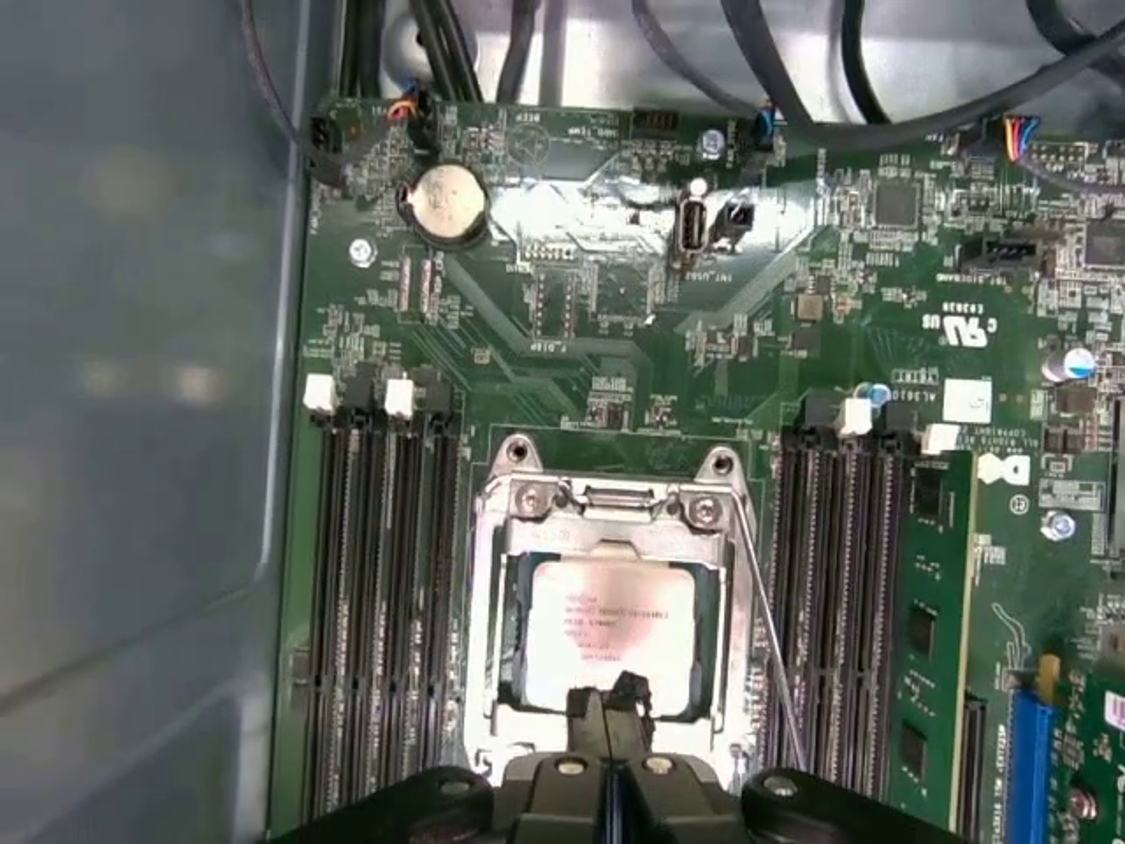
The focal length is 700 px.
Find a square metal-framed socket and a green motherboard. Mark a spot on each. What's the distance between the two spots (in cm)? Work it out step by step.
Square metal-framed socket: at (607, 575), depth: about 18.5 cm
Green motherboard: at (630, 294), depth: about 19.4 cm
Difference in the image plane: about 7.7 cm
Depth difference = 19.4 - 18.5 = 0.9 cm
Straight-line distance = sqrt(difference in the image plane^2 + depth difference^2) = sqrt(7.7^2 + 0.9^2) = 7.8 cm
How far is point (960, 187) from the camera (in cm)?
19.3
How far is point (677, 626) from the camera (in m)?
0.185
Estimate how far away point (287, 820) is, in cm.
19.2
